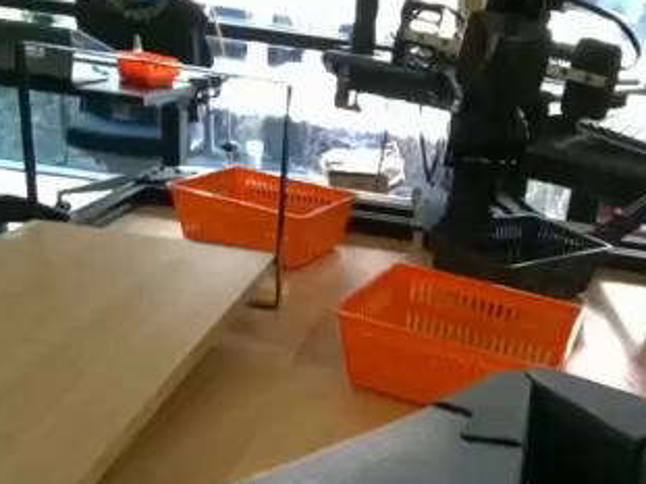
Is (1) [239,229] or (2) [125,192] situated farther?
(2) [125,192]

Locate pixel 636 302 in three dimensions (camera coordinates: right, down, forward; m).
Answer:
(0.316, 0.060, 0.633)

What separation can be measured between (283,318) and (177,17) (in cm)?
319.6

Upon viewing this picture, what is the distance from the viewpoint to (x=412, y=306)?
20.76 inches

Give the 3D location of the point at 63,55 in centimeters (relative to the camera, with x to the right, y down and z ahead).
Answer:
(-76.5, -56.2, 227.9)

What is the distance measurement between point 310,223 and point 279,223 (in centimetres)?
4.0

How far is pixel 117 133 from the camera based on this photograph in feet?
11.52

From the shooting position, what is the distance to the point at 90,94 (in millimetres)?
2258

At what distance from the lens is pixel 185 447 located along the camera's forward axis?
15.29 inches

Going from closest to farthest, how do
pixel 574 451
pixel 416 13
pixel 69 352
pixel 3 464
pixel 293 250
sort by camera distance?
pixel 574 451 < pixel 3 464 < pixel 69 352 < pixel 416 13 < pixel 293 250

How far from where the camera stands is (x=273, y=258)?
1.855ft

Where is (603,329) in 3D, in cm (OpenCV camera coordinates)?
(24.9, 7.7, 56.3)

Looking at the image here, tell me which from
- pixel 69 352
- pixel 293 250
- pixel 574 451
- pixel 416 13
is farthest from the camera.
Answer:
pixel 293 250

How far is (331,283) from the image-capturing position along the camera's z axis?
627mm

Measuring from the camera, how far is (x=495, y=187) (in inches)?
28.84

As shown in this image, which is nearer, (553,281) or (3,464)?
(3,464)

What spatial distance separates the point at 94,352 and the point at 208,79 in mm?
2358

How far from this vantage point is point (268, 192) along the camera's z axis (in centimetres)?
75.4

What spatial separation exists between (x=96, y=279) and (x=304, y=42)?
10.260 feet

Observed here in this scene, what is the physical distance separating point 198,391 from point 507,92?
1.077 feet

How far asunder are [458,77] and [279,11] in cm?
307.0

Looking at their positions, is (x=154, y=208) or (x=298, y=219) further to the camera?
(x=154, y=208)

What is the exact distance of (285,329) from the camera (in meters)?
0.53
